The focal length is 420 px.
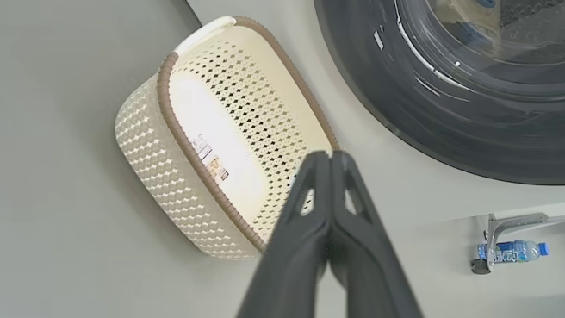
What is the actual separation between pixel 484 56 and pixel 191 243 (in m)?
0.443

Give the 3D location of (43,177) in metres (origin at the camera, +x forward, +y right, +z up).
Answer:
(0.459, -0.243, -0.017)

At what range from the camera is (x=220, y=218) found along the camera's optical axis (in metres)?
0.469

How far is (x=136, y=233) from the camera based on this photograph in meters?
0.520

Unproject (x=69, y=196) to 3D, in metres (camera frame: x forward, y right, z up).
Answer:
(0.474, -0.223, -0.038)

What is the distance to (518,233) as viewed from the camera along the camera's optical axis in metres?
1.333

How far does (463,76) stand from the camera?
1.617 feet

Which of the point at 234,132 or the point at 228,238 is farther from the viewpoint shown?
the point at 234,132

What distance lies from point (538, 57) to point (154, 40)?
0.504m

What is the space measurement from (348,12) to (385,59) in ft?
0.234

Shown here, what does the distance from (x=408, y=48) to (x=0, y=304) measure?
482mm

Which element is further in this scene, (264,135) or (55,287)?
(264,135)

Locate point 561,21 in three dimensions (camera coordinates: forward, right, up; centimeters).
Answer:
(43.3, 32.0, 15.5)

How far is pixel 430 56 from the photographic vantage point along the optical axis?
490 millimetres

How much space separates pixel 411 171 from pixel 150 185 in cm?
34.5

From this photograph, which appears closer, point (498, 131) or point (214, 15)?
point (498, 131)

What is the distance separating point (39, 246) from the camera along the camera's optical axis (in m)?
0.444

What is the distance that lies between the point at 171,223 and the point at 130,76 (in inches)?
7.70

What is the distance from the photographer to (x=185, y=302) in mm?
548

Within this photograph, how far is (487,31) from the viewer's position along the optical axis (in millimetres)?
494

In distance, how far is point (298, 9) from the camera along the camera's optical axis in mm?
532
